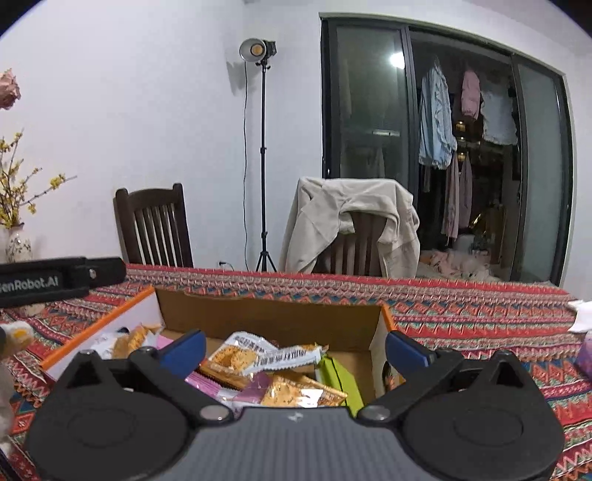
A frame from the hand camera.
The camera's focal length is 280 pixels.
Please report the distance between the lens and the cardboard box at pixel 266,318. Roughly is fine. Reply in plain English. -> 35 cm or so.
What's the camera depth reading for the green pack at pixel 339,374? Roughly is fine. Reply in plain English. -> Somewhere near 25 cm.
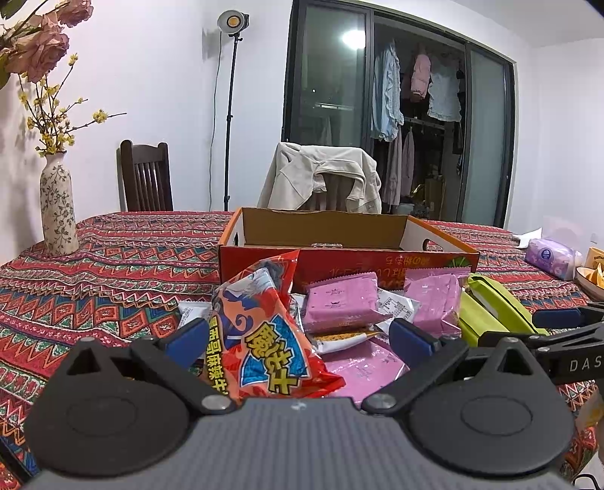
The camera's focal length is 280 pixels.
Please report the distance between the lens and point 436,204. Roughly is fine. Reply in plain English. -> 380 cm or so.
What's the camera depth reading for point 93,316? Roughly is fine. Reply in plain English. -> Somewhere near 23 cm.
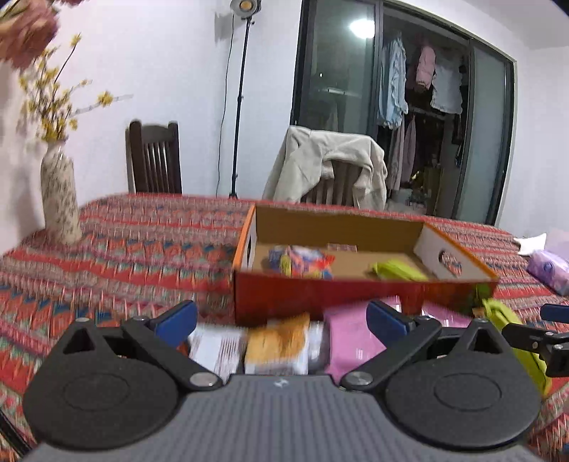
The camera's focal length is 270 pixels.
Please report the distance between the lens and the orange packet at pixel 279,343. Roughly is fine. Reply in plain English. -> 20 cm or so.
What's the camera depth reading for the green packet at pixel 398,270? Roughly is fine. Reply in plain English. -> Somewhere near 35 cm.
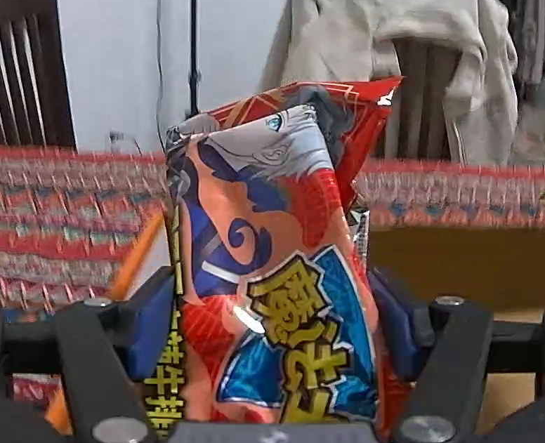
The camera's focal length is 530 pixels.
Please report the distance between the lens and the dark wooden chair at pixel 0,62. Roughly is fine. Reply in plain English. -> 80 cm or so.
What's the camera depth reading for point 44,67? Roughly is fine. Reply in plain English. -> Somewhere near 98 cm.
